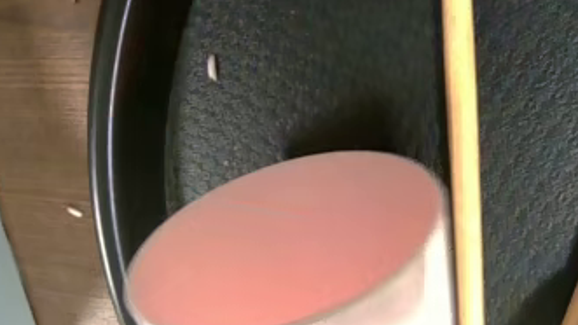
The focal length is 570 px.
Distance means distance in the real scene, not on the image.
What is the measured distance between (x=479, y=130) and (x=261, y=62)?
0.064 m

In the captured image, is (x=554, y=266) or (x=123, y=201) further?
(x=123, y=201)

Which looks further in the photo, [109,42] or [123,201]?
[123,201]

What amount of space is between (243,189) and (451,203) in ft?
0.189

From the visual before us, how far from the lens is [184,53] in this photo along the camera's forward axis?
0.173m

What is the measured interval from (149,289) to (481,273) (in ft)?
0.303

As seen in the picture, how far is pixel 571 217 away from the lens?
14.5 cm

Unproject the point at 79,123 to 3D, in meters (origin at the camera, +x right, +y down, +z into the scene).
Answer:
(-0.075, -0.014, 0.206)

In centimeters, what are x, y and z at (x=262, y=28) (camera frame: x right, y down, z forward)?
(-0.7, -3.8, 16.2)

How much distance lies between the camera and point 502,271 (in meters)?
0.158

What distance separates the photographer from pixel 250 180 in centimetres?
15.8

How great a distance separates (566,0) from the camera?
0.129 meters

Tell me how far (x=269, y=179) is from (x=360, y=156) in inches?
1.02

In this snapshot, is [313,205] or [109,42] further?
[109,42]

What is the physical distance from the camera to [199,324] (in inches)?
4.27

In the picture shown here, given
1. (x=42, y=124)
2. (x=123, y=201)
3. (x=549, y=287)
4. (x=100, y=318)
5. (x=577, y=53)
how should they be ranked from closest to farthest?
(x=577, y=53), (x=549, y=287), (x=123, y=201), (x=42, y=124), (x=100, y=318)

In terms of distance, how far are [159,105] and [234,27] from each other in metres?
0.036

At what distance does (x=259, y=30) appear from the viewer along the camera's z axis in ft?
0.531

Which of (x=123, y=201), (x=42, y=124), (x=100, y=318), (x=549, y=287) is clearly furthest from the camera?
(x=100, y=318)

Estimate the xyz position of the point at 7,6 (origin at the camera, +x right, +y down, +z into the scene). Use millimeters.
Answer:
(-97, -54, 200)

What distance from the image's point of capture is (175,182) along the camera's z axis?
192 millimetres

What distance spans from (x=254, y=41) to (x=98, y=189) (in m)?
0.070

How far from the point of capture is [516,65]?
138 millimetres
